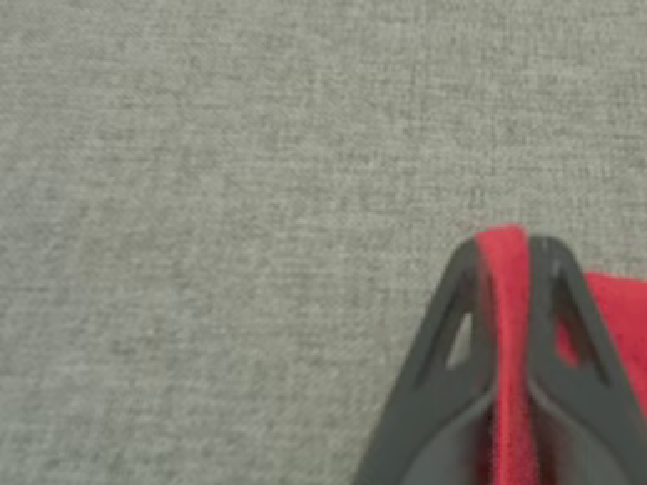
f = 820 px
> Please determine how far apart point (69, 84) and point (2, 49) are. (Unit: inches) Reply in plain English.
The distance from point (69, 84) to point (2, 49) is 0.7 in.
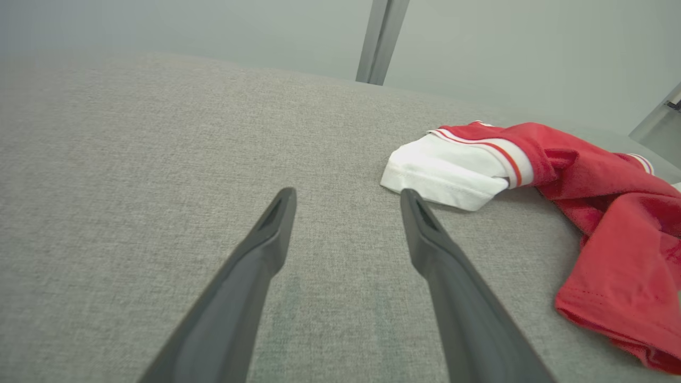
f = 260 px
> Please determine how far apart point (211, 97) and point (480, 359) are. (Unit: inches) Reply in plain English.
The distance from point (211, 97) to point (480, 359) is 11.0 in.
